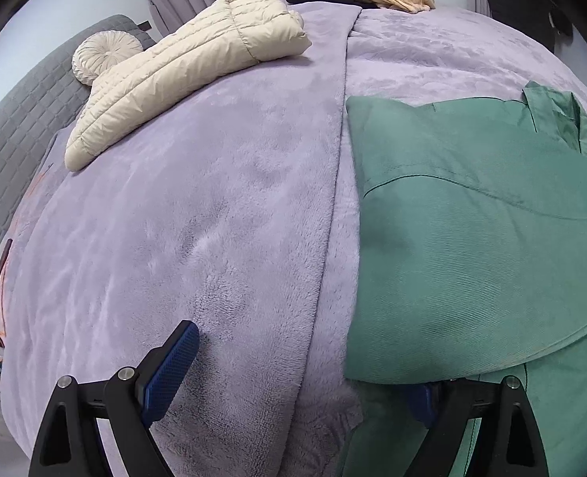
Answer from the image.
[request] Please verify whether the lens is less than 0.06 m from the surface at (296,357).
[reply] Nope
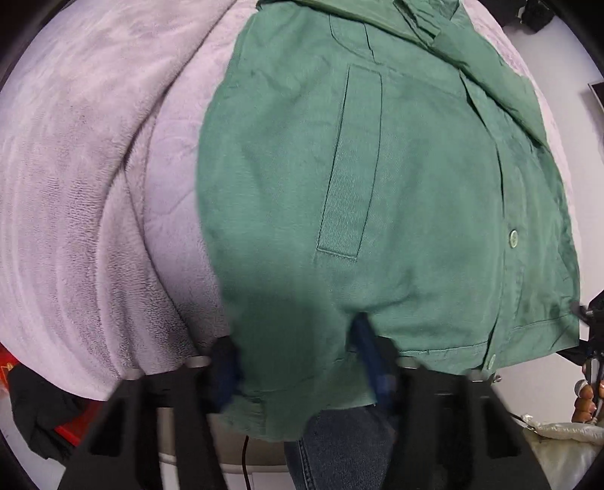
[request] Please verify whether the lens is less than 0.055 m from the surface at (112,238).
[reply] Nope
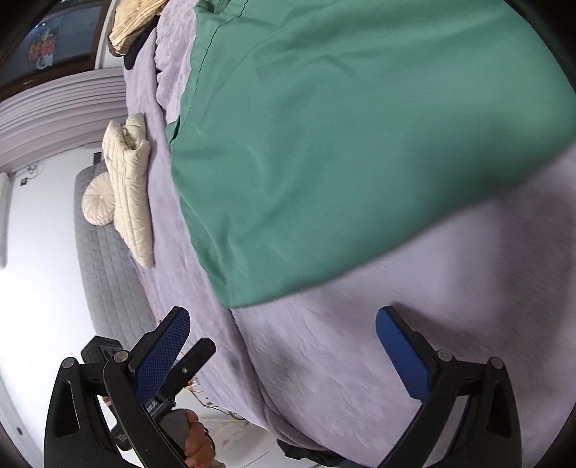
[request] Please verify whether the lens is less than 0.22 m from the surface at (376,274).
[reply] Yep
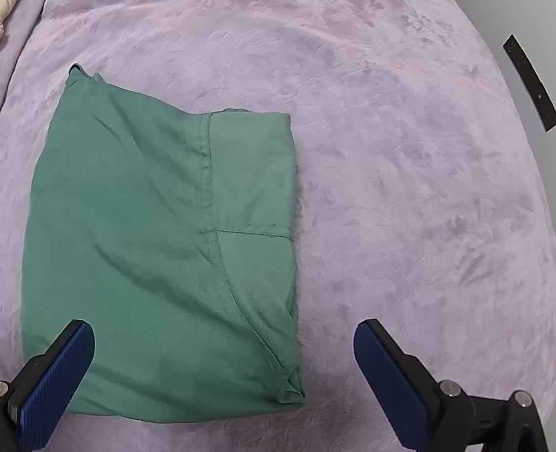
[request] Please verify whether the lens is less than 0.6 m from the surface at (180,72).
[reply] Yep
